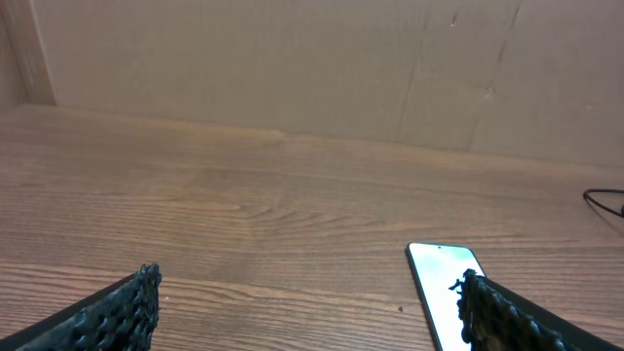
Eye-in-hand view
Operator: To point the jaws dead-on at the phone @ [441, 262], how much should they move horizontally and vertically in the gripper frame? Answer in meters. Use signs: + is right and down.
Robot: (+0.14, +0.16)
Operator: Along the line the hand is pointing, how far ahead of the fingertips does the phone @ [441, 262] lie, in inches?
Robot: 8
